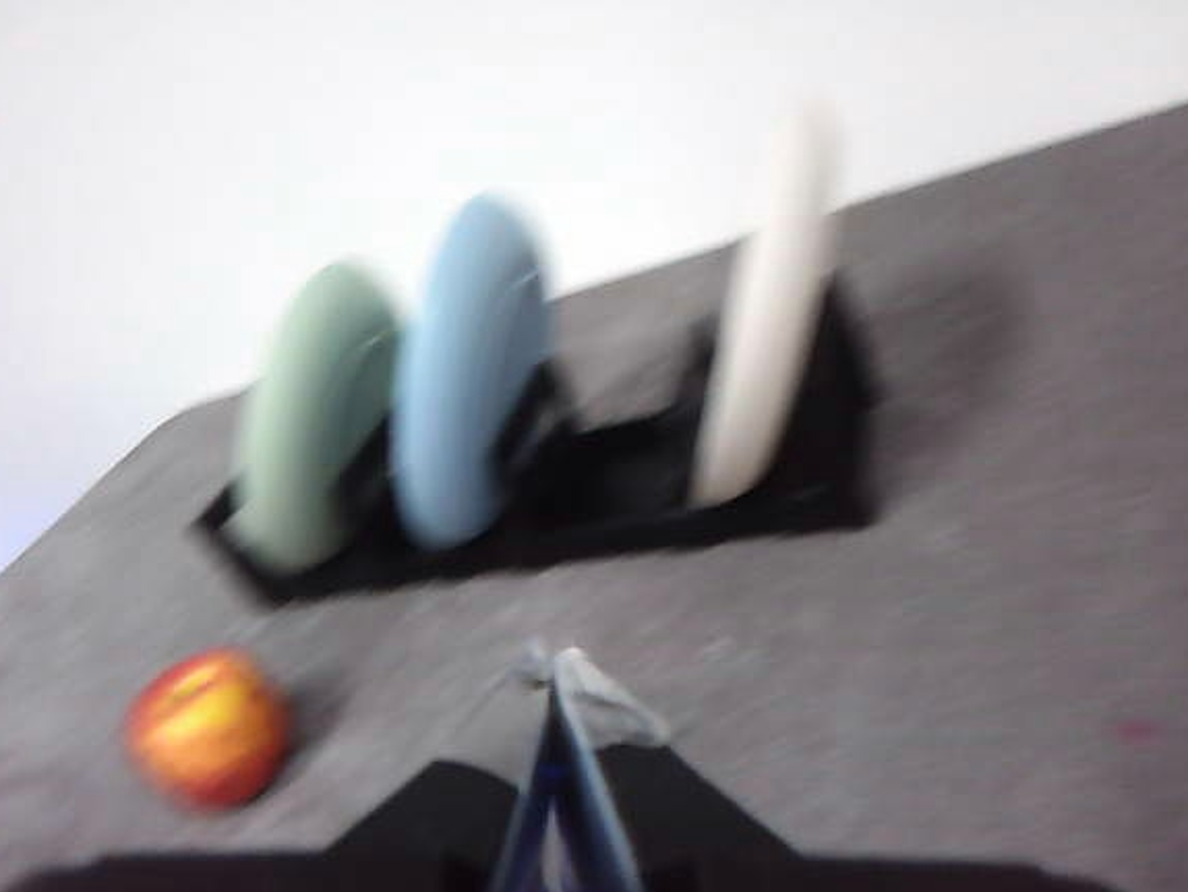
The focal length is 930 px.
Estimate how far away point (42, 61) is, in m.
0.85
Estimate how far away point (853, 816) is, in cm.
32.2
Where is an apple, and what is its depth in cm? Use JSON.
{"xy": [210, 723], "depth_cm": 44.1}
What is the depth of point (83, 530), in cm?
90.2
